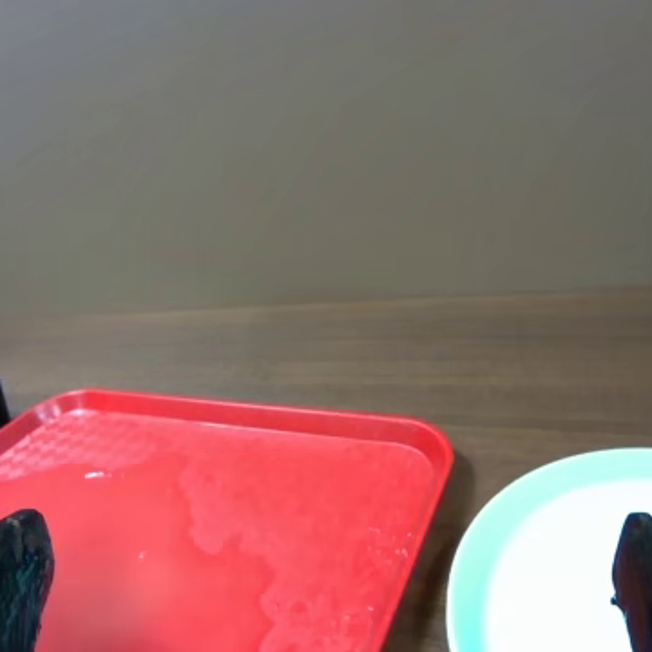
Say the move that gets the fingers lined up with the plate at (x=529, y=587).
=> For the TCP to aim directly at the plate at (x=529, y=587), the required in-plane correction is 95 mm to the right and 166 mm down.
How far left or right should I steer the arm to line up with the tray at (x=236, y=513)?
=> Centering the tool tip on the tray at (x=236, y=513) calls for a sideways translation of 65 mm to the left.
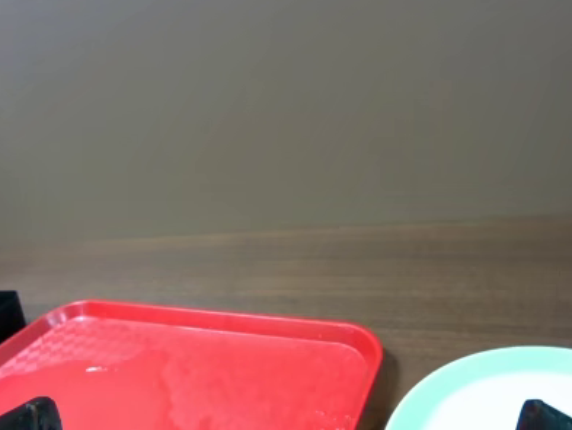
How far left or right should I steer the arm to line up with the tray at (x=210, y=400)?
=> Centering the tool tip on the tray at (x=210, y=400) calls for a sideways translation of 65 mm to the left.
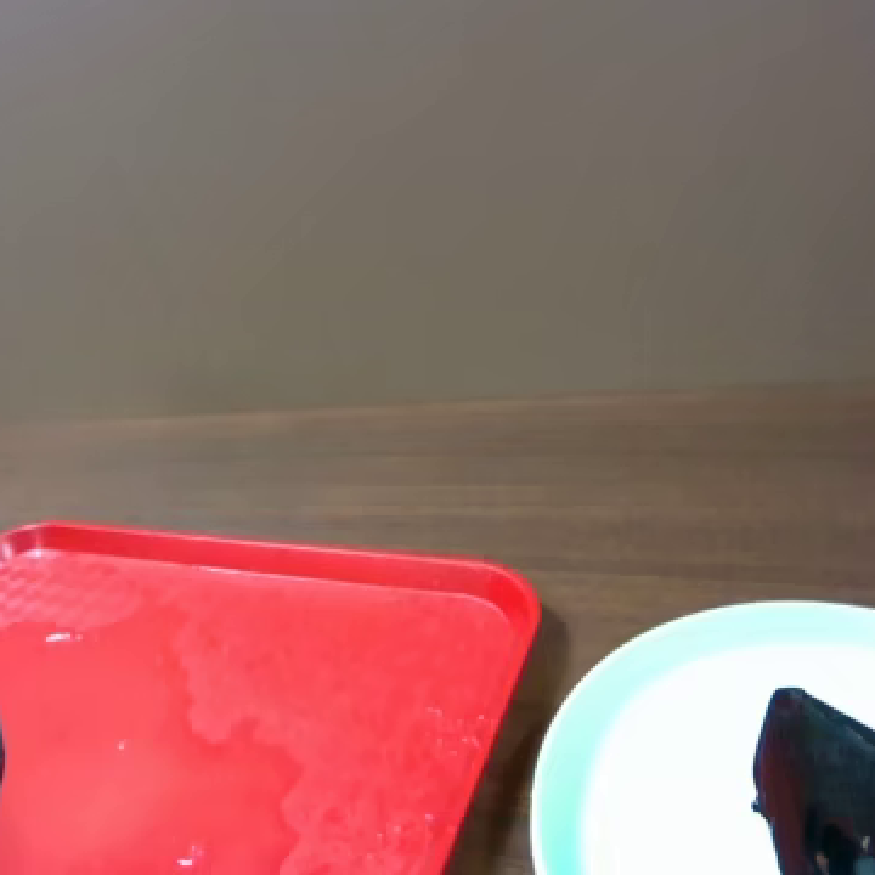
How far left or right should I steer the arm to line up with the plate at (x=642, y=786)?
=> Centering the tool tip on the plate at (x=642, y=786) calls for a sideways translation of 96 mm to the right.
